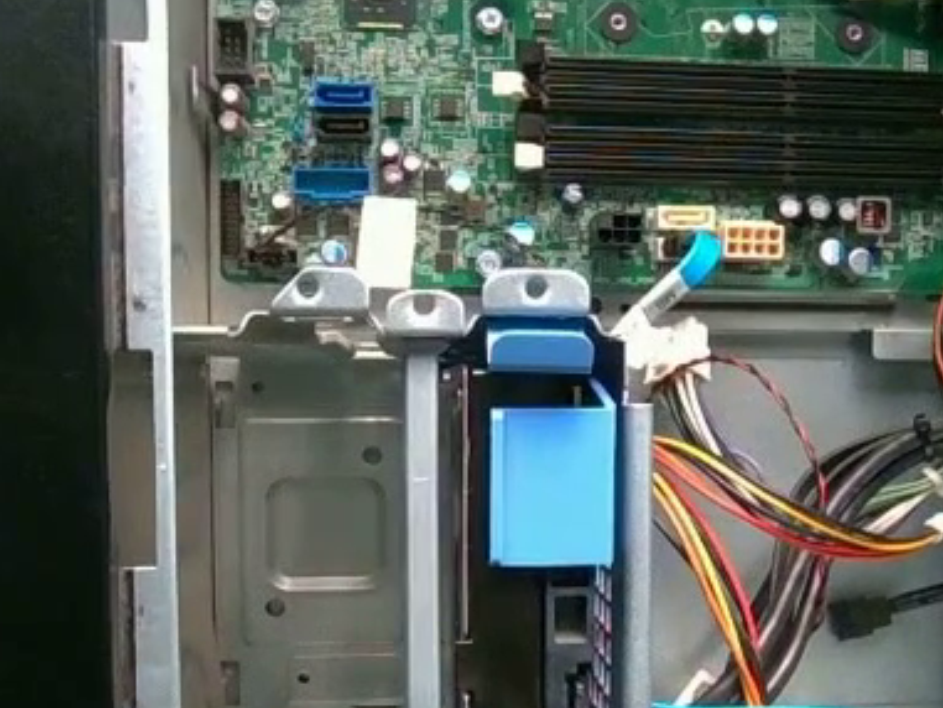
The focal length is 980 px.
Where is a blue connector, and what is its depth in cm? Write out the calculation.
Location: (345, 181)
Endpoints: (293, 185), (370, 185)
Size in pixels = 370 - 293 = 77 px
Actual size: about 2.3 cm
Depth = focal length * actual size / size in pixels = 980 * 2.3 / 77 = 29.3 cm
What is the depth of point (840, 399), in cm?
32.9
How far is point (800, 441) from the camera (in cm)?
32.8
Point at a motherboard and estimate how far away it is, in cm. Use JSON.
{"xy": [575, 50], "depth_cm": 30.1}
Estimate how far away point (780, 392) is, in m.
0.33
